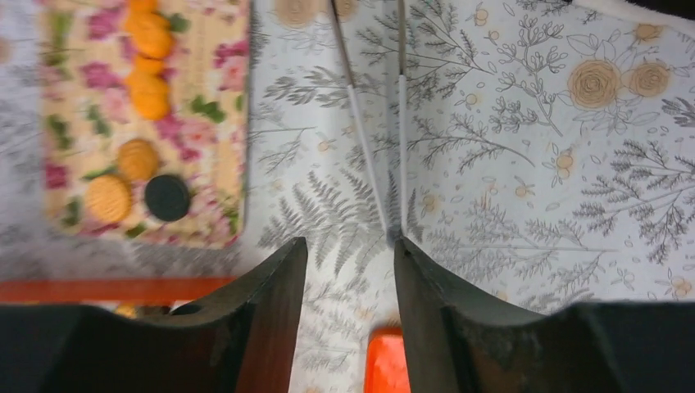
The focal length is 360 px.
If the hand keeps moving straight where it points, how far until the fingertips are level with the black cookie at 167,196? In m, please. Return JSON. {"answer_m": 0.136}
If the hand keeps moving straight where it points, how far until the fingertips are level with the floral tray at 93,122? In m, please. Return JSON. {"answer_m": 0.203}
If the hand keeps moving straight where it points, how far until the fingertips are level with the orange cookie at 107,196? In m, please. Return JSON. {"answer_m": 0.142}
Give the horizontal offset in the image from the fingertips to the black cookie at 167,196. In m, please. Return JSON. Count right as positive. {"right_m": -0.173}
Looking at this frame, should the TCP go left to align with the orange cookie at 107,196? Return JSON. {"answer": true}
